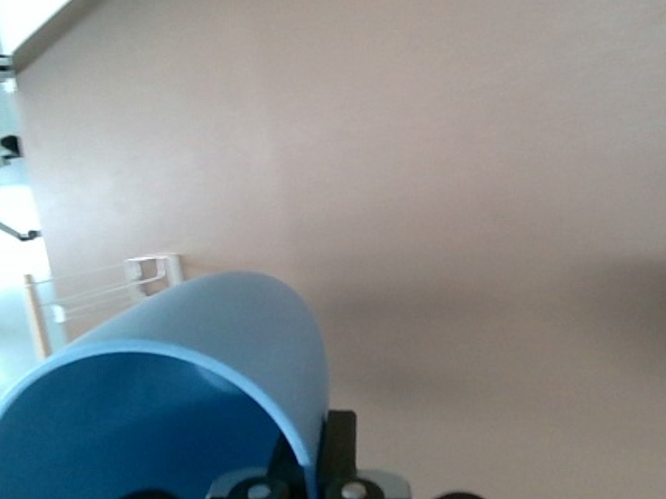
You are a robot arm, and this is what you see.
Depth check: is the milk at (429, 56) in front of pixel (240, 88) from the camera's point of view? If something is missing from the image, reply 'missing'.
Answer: missing
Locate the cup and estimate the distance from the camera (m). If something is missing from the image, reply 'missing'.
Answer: (173, 382), 0.216 metres
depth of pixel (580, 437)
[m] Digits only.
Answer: 0.448
